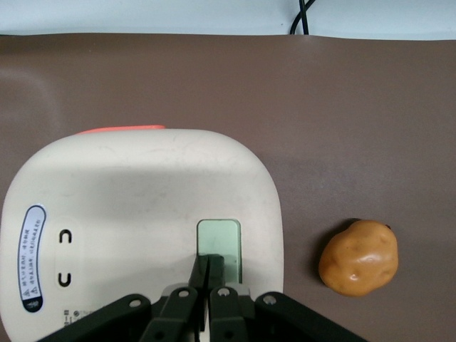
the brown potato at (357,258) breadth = 8.8 centimeters
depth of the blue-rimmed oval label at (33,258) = 16.6 centimeters
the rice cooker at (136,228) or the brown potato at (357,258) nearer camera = The rice cooker
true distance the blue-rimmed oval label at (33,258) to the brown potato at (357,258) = 27.7 centimeters
